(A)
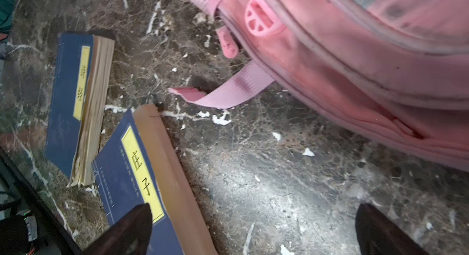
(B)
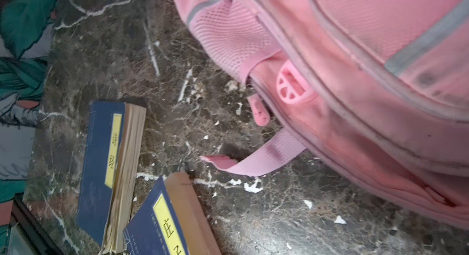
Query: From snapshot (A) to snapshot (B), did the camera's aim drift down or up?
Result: up
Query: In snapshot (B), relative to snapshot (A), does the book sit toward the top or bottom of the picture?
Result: bottom
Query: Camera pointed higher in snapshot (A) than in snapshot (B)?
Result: no
